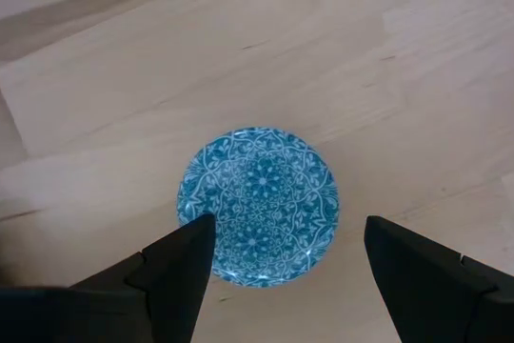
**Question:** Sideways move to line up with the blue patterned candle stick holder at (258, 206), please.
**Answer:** left 11 mm

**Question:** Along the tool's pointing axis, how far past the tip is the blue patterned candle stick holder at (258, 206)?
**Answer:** 9 mm

